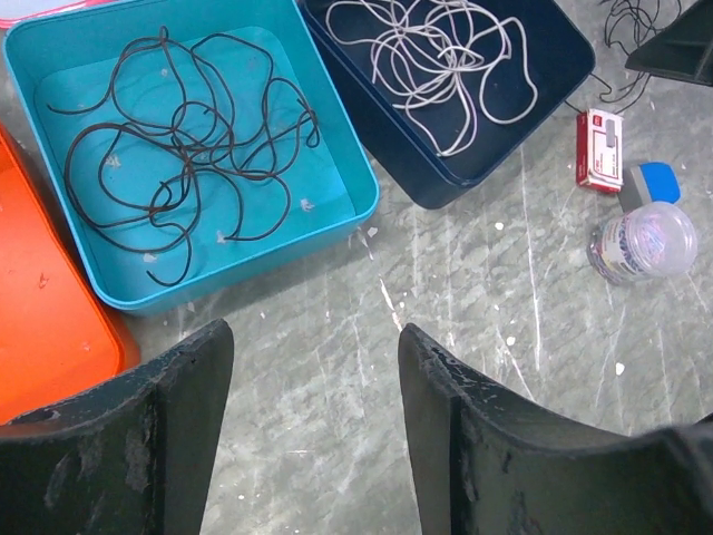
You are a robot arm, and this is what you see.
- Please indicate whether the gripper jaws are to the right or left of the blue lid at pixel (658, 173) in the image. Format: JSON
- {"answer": "left"}
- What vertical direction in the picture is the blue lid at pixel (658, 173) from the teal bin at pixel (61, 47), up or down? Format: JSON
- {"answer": "down"}
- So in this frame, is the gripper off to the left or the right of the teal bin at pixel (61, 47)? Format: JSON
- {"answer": "right"}
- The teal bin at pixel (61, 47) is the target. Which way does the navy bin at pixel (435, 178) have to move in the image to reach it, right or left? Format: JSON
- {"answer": "left"}
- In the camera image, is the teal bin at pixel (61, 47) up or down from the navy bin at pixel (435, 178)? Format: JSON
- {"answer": "up"}
